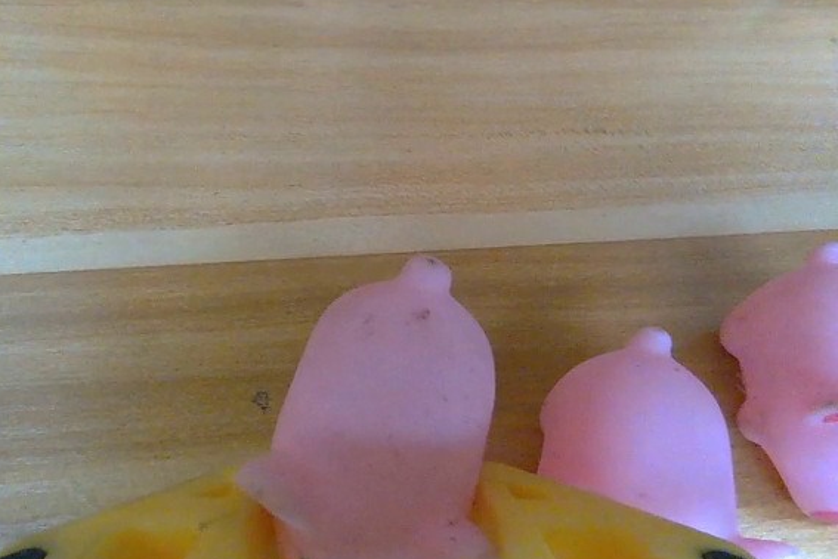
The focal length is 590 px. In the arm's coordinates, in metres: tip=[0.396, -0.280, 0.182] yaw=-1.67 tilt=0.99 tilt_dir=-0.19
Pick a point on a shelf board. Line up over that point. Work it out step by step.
Shelf board: at (336, 95)
Where the gripper would land: (370, 488)
Gap right in the image ~ -0.007 m
Gap up in the image ~ 0.099 m
Image right, in the arm's axes = (cos(yaw), sin(yaw)) = (cos(-1.67), sin(-1.67)) = (-0.099, -0.995)
Image up, in the arm's axes = (-sin(yaw), cos(yaw)) = (0.995, -0.099)
Move = gap right * image right + gap up * image up = -0.007 * (-0.099, -0.995) + 0.099 * (0.995, -0.099) = (0.099, -0.003) m
Goal = tip + move = (0.396, -0.280) + (0.099, -0.003) = (0.495, -0.283) m
Distance to move = sqrt(0.099**2 + (-0.003)**2) = 0.099 m
Lined up to begin with (within 0.02 m)? 0.099 >= 0.02, so no
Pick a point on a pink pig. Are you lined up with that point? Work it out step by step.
Pink pig: at (387, 435)
Where the gripper would land: (370, 488)
Gap right in the image ~ 0.000 m
Gap up in the image ~ 0.003 m
Image right, in the arm's axes = (cos(yaw), sin(yaw)) = (cos(-1.67), sin(-1.67)) = (-0.099, -0.995)
Image up, in the arm's axes = (-sin(yaw), cos(yaw)) = (0.995, -0.099)
Move = gap right * image right + gap up * image up = 0.000 * (-0.099, -0.995) + 0.003 * (0.995, -0.099) = (0.003, 0.000) m
Goal = tip + move = (0.396, -0.280) + (0.003, 0.000) = (0.399, -0.280) m
Distance to move = sqrt(0.003**2 + 0.000**2) = 0.003 m
Lined up (within 0.02 m)? 0.003 < 0.02, so yes
